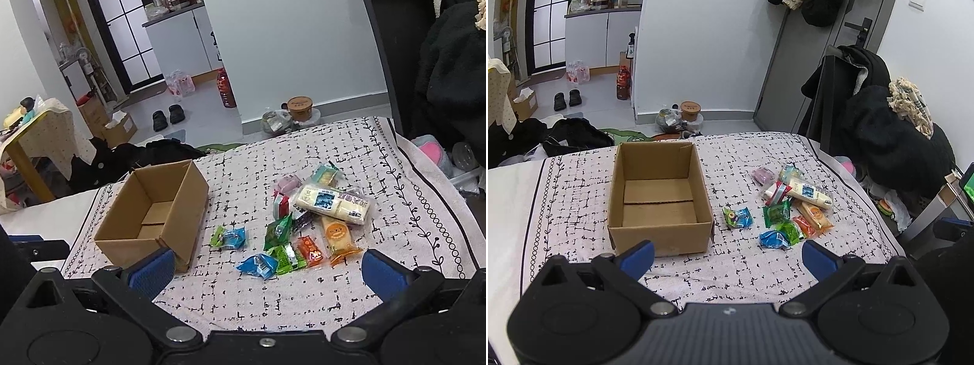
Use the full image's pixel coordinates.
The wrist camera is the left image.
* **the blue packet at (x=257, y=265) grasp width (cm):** 5
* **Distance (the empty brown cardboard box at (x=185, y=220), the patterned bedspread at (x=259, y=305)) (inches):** 8
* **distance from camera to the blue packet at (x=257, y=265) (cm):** 42
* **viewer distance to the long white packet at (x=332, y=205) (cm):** 44
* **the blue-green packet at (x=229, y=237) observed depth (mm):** 482
